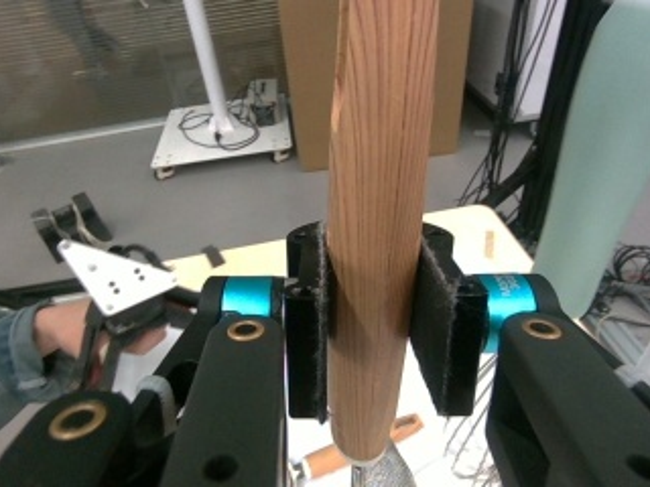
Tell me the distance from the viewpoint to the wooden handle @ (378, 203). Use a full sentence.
The camera is separated from the wooden handle @ (378, 203) by 0.3 feet.
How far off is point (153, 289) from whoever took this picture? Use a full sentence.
Looking through the camera, point (153, 289) is about 1.2 feet away.
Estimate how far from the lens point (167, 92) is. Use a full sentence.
Point (167, 92) lies at roughly 8.1 feet from the camera.
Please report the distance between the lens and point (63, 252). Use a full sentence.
Measured from the camera, point (63, 252) is 1.1 feet away.
